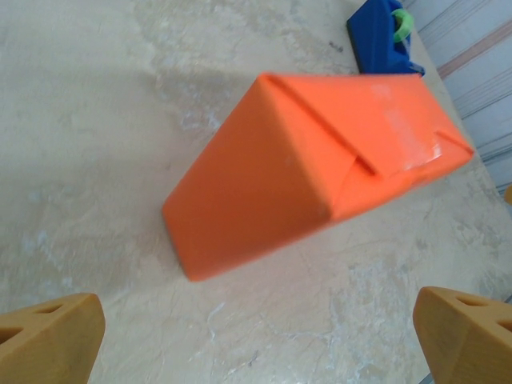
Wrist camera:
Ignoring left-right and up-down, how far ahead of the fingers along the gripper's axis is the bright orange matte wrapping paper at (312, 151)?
The approach-axis offset between the TCP and the bright orange matte wrapping paper at (312, 151) is 0.050 meters.
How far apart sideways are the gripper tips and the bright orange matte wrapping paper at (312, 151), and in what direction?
The side offset from the fingertips to the bright orange matte wrapping paper at (312, 151) works out to 0.023 meters right.
